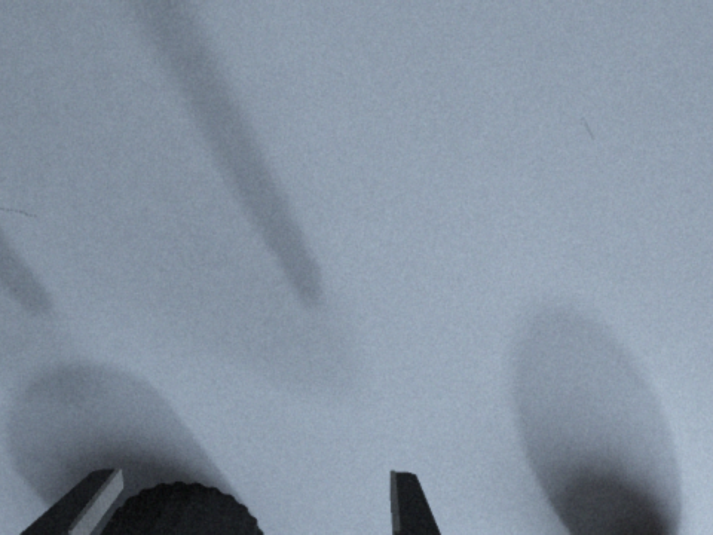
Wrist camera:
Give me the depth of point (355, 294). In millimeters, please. I'd estimate 139 millimeters.
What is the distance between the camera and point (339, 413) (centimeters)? Close to 14.9 centimeters.
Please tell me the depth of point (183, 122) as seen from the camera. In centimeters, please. 12.8 centimeters from the camera.
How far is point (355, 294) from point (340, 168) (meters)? Approximately 0.036 meters.
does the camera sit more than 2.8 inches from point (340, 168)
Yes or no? Yes
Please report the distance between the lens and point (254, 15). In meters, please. Approximately 0.122 meters.
